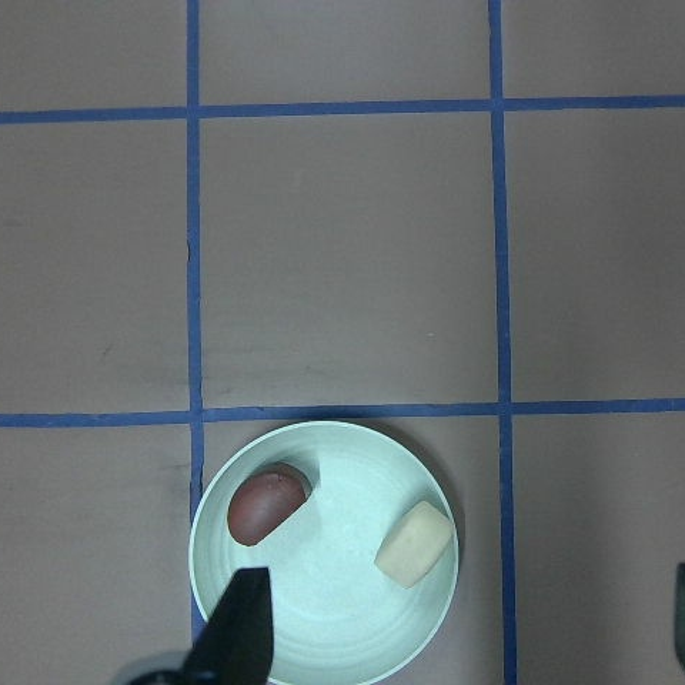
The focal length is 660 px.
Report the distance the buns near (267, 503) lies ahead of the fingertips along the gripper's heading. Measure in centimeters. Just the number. 30.7
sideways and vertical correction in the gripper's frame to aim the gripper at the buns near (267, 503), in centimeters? left 12.1, then down 8.9
